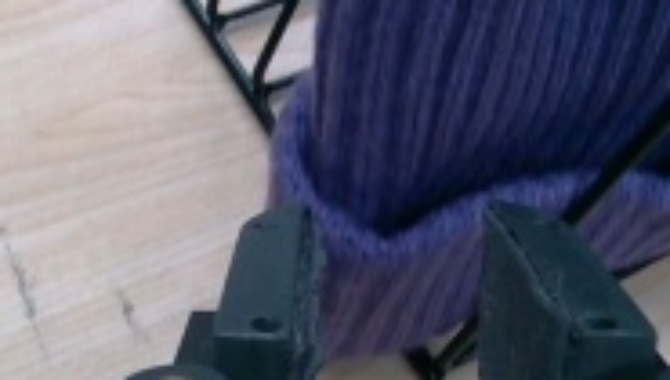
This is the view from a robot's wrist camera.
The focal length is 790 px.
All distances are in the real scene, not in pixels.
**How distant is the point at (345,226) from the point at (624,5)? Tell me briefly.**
Close to 0.059 metres.

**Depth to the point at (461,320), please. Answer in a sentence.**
I'd estimate 0.172 metres.

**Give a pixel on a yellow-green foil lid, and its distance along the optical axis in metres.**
I don't see any yellow-green foil lid in this image.

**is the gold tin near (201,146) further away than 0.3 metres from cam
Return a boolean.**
I can't see the gold tin here.

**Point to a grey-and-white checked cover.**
I can't see the grey-and-white checked cover here.

